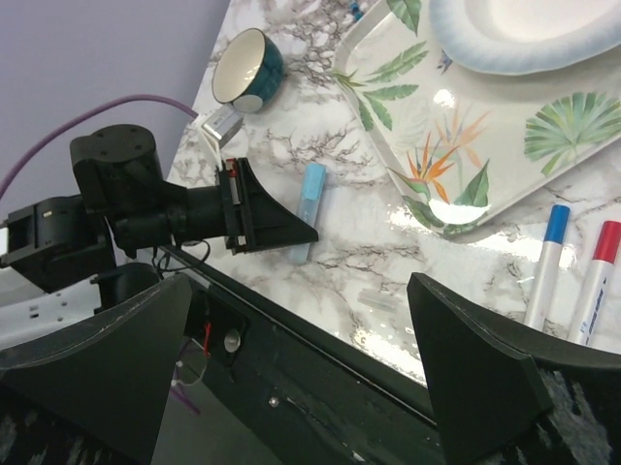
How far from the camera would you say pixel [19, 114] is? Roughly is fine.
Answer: 57 cm.
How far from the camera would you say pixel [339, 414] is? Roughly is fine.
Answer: 38 cm.
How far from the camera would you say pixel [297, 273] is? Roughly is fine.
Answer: 46 cm.
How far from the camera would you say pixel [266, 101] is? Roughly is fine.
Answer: 54 cm.
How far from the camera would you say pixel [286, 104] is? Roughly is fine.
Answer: 55 cm.
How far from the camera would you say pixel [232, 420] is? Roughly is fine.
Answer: 47 cm.
